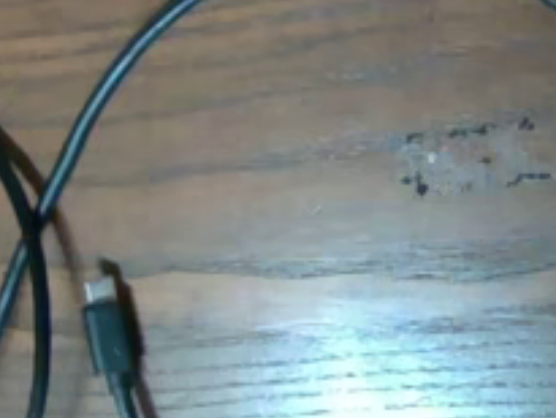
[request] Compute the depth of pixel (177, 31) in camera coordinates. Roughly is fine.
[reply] 9 inches
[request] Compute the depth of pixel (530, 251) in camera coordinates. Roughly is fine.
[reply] 8 inches
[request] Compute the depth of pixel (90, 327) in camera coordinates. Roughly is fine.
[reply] 10 inches
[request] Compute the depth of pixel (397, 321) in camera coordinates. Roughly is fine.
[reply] 9 inches
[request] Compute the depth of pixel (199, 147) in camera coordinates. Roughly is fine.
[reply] 9 inches
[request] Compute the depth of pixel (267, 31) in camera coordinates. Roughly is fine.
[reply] 9 inches
